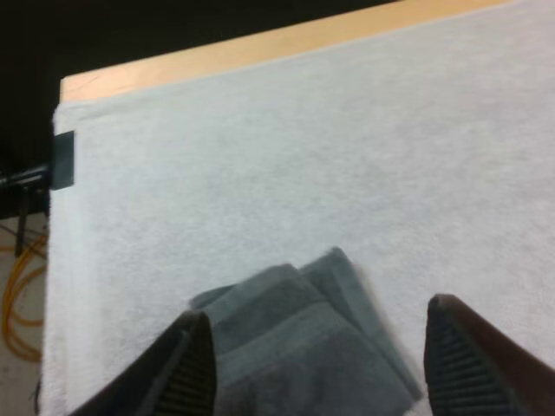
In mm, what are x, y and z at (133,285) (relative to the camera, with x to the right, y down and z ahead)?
(-136, 60, 466)

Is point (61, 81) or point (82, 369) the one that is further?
point (61, 81)

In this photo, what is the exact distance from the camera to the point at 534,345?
0.405 metres

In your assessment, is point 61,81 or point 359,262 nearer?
point 359,262

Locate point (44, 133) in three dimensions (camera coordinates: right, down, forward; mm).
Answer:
(-264, -91, 575)

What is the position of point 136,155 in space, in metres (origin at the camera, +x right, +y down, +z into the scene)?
(-0.152, -0.061, 0.528)

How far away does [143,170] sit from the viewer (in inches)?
20.44

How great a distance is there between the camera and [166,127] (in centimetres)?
53.9

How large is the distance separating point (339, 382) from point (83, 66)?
0.458 meters

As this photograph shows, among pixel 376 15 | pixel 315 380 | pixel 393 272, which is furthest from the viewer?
pixel 376 15

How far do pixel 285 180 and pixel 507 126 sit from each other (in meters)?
0.211

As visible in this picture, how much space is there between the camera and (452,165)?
1.580 feet

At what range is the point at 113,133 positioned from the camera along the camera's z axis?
21.41 inches

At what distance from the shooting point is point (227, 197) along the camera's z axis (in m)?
0.495

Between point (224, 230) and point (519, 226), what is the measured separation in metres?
0.255

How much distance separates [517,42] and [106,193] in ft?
1.415

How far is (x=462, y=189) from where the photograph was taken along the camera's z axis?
0.470m

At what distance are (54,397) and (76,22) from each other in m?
0.430

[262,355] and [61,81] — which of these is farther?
[61,81]

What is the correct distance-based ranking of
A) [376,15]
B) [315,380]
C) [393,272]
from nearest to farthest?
[315,380]
[393,272]
[376,15]

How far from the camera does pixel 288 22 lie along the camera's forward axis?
0.590 metres

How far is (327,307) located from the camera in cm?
39.8

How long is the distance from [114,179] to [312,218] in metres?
0.201
